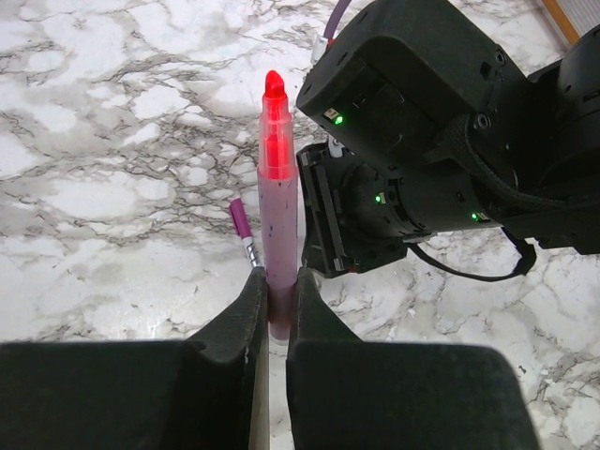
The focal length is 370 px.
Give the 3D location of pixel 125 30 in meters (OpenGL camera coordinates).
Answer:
(-0.206, 0.231, -0.421)

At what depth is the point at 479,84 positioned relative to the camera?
14.7 cm

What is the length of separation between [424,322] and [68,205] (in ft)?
1.22

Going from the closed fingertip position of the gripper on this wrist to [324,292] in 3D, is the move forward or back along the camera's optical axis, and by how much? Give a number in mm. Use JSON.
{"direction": "forward", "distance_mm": 220}

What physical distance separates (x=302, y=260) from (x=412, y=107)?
0.730 feet

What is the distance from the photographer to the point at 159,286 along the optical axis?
342 mm

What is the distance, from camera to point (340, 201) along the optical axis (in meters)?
0.26

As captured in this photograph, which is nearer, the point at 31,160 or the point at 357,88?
the point at 357,88

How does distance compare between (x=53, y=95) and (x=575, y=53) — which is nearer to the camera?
(x=575, y=53)

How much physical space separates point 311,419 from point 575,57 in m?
0.18

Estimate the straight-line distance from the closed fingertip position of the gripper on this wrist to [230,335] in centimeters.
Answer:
6.8

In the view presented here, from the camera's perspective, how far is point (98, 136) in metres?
0.38

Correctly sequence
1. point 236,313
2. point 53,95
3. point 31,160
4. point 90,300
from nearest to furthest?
point 236,313 → point 90,300 → point 31,160 → point 53,95

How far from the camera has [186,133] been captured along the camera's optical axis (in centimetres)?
39.5

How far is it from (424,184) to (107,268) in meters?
0.29

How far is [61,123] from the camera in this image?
1.223 ft

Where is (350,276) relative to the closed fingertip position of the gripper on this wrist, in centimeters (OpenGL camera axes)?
(5.5, -2.9, -23.0)

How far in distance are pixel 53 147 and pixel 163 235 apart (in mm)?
144

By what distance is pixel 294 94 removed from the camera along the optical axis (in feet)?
1.43

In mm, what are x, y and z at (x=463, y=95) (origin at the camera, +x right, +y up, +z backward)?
(62, 52, -141)

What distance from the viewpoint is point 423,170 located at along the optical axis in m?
0.19

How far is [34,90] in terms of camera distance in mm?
378

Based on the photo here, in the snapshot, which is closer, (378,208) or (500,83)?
(500,83)

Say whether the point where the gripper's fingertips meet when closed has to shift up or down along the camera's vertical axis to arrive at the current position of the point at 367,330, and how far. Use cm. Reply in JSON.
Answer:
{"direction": "down", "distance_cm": 8.1}

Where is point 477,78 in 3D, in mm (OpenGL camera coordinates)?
(71, 61, -147)

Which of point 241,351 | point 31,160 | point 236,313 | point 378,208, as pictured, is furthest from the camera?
point 31,160
